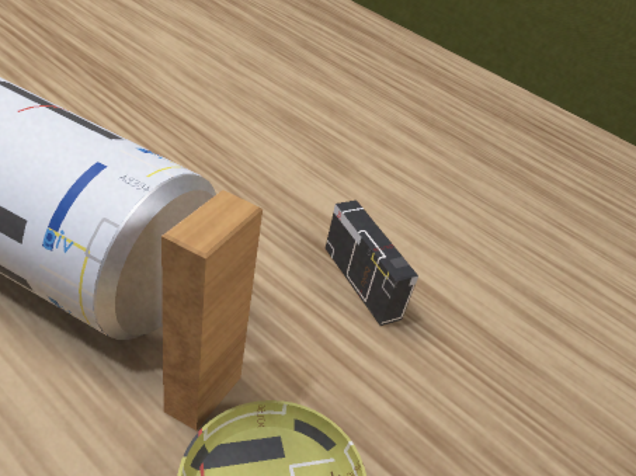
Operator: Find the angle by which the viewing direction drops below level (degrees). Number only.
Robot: 39
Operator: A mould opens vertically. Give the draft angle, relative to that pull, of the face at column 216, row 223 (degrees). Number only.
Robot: 90
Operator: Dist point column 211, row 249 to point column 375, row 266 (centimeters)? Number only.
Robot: 10.9
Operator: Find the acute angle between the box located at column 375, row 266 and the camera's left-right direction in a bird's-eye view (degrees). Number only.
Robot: 63
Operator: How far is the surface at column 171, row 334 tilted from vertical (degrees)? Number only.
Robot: 0
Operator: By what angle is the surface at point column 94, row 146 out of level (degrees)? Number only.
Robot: 3
